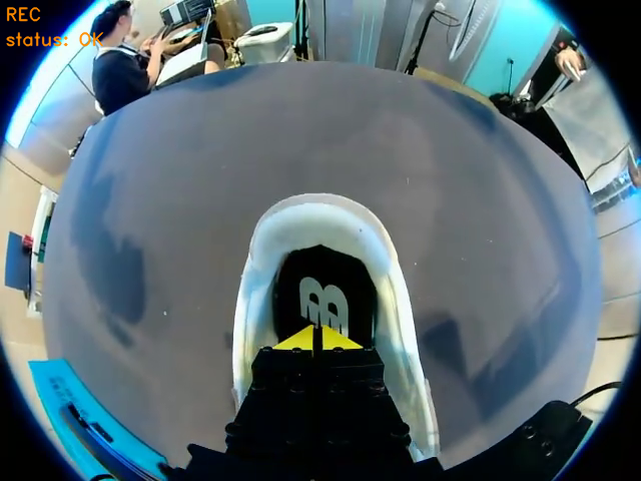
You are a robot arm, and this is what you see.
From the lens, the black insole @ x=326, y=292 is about 116 mm away.
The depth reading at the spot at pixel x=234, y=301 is 172 mm.
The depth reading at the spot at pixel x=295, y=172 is 199 mm.
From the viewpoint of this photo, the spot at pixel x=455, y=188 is 193 mm away.
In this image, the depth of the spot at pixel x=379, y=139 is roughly 208 mm.
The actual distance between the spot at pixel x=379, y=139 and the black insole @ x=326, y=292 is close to 182 mm.
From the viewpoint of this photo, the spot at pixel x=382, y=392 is 59 mm away.
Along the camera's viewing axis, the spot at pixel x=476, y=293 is 166 mm out.
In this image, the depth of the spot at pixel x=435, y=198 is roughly 190 mm.
